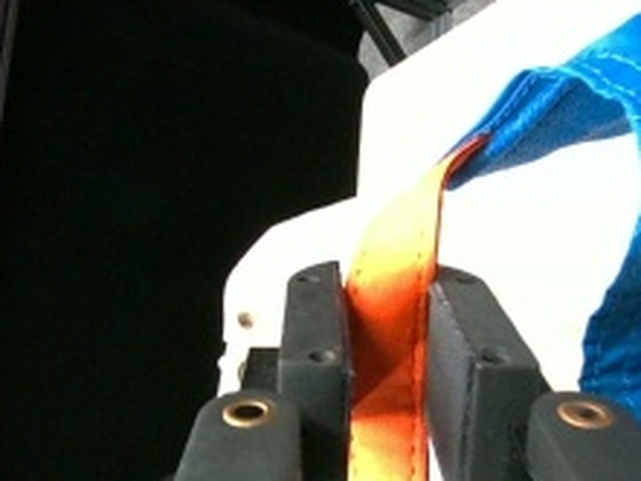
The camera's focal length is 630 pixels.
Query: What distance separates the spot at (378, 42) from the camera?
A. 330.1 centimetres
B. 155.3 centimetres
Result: B
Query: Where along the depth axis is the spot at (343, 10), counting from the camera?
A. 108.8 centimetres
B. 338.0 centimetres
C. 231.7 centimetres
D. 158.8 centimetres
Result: D
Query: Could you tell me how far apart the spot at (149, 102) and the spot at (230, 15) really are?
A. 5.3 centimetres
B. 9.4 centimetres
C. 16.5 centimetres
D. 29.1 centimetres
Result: D
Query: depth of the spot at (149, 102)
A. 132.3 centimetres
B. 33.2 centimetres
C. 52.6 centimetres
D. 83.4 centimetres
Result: A
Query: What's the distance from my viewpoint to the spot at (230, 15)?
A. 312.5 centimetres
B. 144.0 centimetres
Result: B
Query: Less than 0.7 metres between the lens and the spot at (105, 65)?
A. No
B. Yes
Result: A
